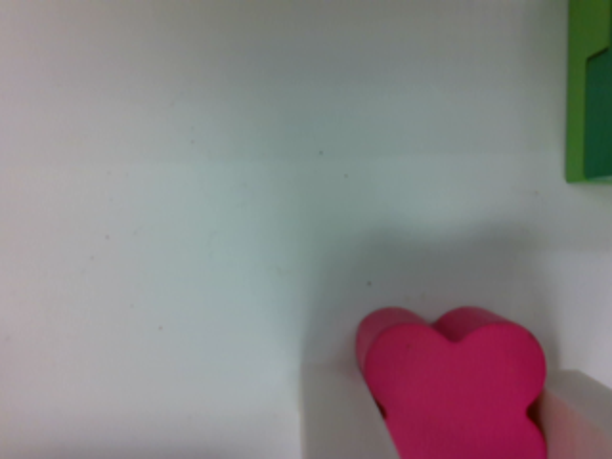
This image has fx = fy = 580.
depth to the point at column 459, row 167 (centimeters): 15.4
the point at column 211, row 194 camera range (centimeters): 15.1
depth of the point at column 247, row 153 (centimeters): 15.1
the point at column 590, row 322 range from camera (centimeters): 15.7
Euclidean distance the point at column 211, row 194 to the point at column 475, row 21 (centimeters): 8.2
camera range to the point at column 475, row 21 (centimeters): 15.3
